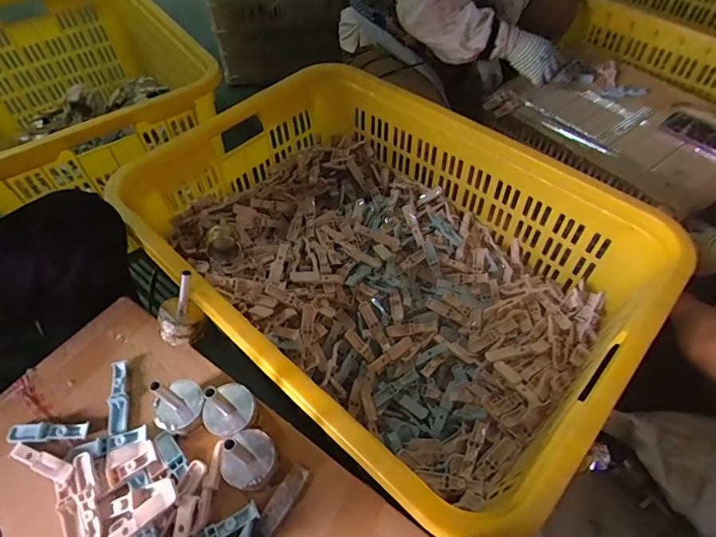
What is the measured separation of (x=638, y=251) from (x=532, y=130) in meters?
0.492

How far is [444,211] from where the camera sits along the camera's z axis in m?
0.978

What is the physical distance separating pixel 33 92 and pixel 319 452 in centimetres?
147.1

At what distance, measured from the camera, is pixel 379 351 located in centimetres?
80.8

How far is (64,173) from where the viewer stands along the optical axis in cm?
89.0

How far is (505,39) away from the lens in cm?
122.3

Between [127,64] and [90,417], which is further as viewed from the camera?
[127,64]

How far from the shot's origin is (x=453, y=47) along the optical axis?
112.6 cm

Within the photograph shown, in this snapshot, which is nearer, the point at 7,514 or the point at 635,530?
the point at 7,514

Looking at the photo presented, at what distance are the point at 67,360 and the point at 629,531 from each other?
1015mm

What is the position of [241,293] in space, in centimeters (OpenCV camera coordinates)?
(-19.6, 4.2, 74.9)

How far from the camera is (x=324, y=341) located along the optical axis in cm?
78.4

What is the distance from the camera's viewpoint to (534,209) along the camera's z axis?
35.56 inches

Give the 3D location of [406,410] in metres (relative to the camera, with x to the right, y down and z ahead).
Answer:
(0.086, 0.254, 0.795)

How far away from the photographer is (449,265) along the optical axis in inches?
35.95

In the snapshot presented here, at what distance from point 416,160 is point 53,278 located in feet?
2.344

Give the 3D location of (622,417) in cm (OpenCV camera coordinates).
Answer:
(48.6, 27.5, 82.0)

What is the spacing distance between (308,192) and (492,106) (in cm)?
61.3

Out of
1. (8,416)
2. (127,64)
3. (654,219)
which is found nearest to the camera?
(8,416)

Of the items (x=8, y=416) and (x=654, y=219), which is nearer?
(x=8, y=416)

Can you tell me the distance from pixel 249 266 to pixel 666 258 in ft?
2.872

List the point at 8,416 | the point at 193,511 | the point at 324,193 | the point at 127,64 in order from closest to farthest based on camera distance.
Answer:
the point at 193,511, the point at 8,416, the point at 324,193, the point at 127,64

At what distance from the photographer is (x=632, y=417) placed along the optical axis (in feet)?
2.715
